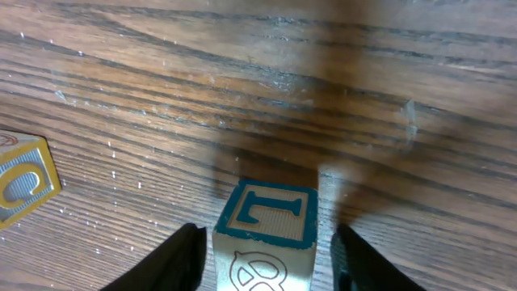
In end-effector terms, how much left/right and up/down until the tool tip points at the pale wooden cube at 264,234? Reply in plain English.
About 0.002 meters right and 0.017 meters up.
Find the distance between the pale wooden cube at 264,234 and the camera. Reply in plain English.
It's roughly 0.075 meters from the lens.
